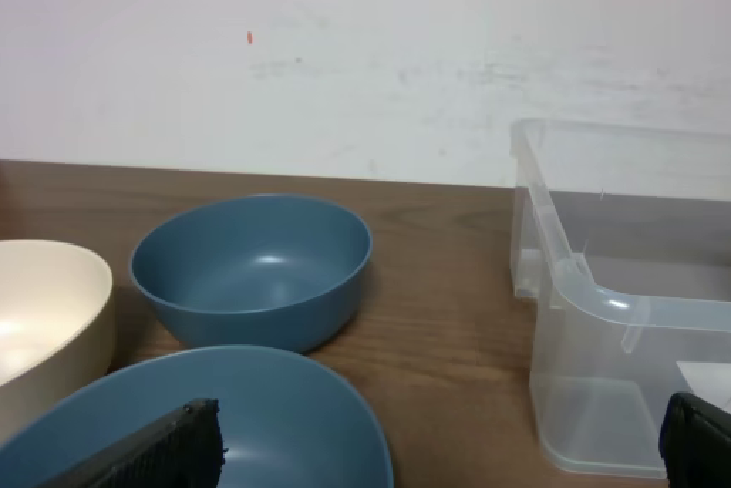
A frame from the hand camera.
Q: Compute the lateral displacement of the blue bowl near (248,268) from the center of the fingertips.
A: 16.2 cm left.
Q: State the lateral offset of the cream bowl near (41,279) with respect to the gripper tips.
A: 27.6 cm left.
Q: How much reach is still needed along the approach axis to get level with the blue bowl near (248,268)?
A: 28.8 cm.
